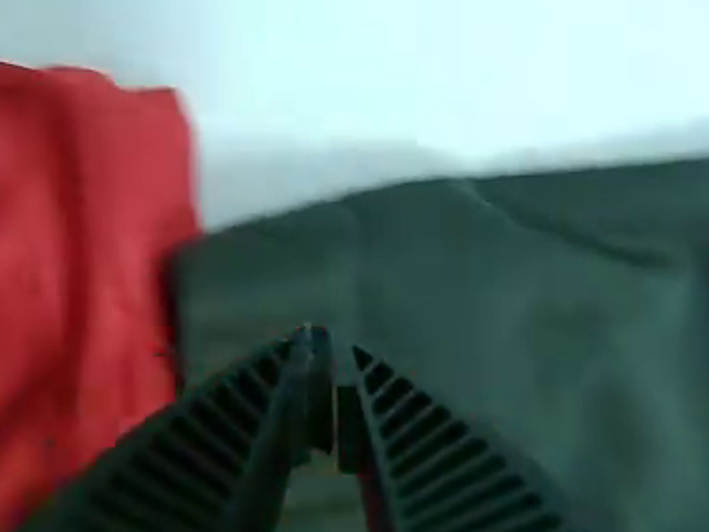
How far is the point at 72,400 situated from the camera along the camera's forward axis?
184 mm

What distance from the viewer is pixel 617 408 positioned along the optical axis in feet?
0.66

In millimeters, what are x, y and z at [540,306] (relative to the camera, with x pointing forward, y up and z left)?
(191, -9, -42)

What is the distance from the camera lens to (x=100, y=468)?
0.333ft

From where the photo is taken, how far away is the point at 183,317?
0.576 feet

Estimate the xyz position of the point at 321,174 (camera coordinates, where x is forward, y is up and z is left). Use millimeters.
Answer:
(204, 22, 8)

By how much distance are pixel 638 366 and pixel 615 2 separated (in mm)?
88

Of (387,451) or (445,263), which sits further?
(445,263)

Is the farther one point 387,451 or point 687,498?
point 687,498

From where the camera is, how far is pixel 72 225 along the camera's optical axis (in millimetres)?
182

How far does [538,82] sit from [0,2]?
0.411 feet

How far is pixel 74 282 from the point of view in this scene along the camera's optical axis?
183mm

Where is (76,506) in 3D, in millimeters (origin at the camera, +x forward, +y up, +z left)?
(95, -26, 30)

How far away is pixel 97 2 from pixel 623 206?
0.429 ft

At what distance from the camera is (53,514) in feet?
0.31

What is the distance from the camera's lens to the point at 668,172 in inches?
7.95

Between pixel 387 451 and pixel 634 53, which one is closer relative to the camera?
pixel 387 451

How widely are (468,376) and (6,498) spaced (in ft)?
0.34

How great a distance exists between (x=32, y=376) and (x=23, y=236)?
0.03 metres

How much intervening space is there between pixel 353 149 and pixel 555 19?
0.191 feet

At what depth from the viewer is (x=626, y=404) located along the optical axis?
202mm
